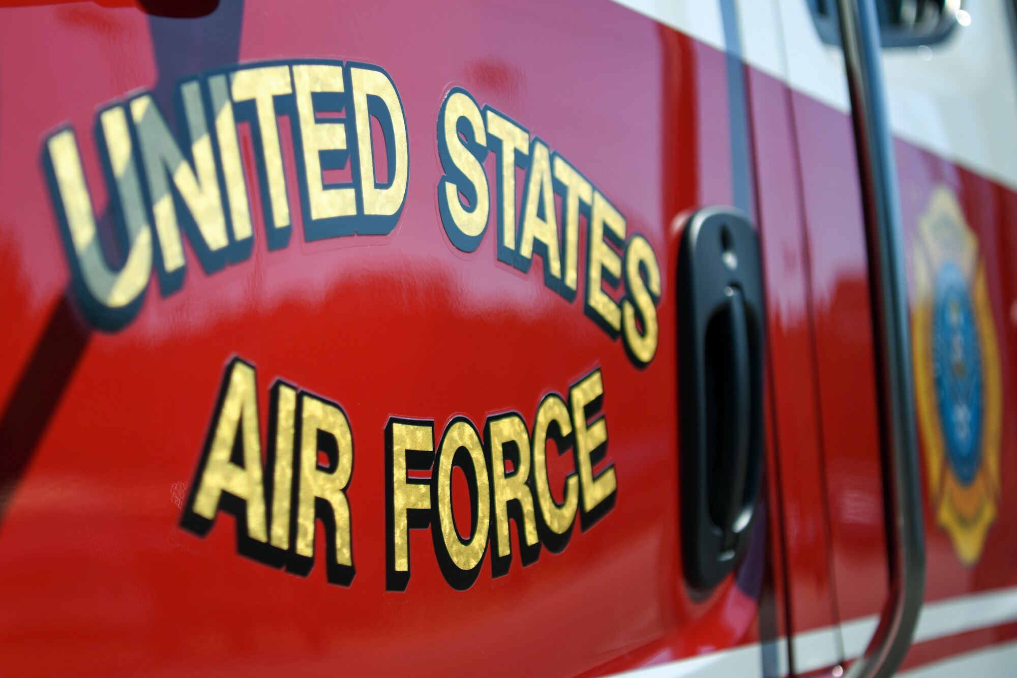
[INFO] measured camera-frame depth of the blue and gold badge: 1.318 m.
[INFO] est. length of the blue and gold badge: 0.339 m.
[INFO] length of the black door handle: 0.268 m.
